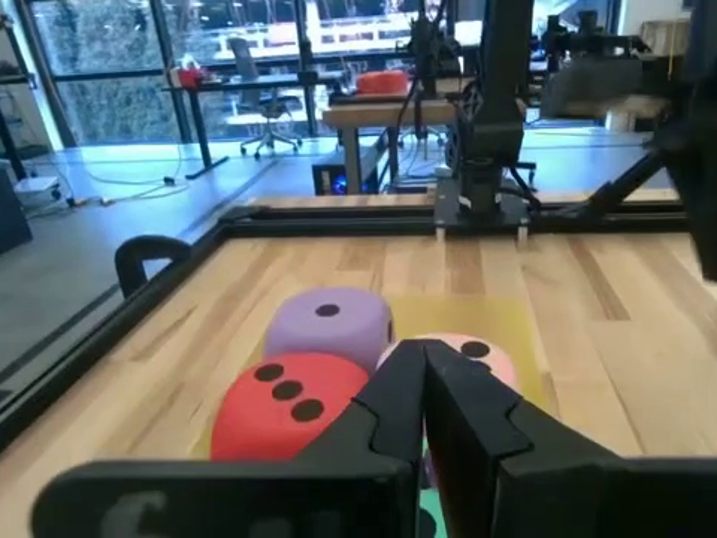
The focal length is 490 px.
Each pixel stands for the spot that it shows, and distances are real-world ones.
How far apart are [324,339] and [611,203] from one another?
0.48m

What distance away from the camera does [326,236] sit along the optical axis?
693 mm

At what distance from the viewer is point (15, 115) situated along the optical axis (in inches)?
190.11

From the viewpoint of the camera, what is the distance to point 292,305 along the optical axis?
35.1cm

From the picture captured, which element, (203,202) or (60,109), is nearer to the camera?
(203,202)

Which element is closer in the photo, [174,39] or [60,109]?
[174,39]

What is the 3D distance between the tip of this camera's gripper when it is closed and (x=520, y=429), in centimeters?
4.5

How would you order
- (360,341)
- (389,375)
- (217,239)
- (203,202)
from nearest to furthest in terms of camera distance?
(389,375)
(360,341)
(217,239)
(203,202)

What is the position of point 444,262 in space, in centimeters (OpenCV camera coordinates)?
(10.4, -0.8, 58.1)

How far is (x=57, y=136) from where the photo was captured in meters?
5.10

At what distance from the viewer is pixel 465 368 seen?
0.287ft

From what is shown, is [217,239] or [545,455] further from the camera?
[217,239]

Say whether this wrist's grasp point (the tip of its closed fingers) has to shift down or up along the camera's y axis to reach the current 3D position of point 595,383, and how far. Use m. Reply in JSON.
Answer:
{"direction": "down", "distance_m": 0.068}

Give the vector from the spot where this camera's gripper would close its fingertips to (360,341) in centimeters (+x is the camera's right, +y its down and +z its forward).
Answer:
(-1.4, 2.6, 20.0)

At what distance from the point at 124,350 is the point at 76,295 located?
2.45 metres

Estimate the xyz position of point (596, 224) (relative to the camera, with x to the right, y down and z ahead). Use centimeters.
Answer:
(31.2, -5.8, 61.8)

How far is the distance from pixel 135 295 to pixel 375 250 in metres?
0.29

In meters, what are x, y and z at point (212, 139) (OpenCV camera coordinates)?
(-1.433, -1.274, 4.864)

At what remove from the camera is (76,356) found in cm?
43.9

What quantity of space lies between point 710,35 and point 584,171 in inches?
131.40

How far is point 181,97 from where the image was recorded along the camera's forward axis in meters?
4.78

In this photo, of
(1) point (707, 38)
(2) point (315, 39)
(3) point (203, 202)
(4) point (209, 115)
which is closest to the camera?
(1) point (707, 38)

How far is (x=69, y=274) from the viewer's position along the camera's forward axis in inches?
111.31

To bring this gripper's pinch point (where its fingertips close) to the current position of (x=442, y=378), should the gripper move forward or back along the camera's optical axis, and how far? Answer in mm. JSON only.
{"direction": "back", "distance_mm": 25}

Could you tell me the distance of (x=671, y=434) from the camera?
31.2 cm

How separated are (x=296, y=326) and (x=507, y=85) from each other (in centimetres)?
38.6

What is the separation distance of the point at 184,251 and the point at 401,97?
1.61 m
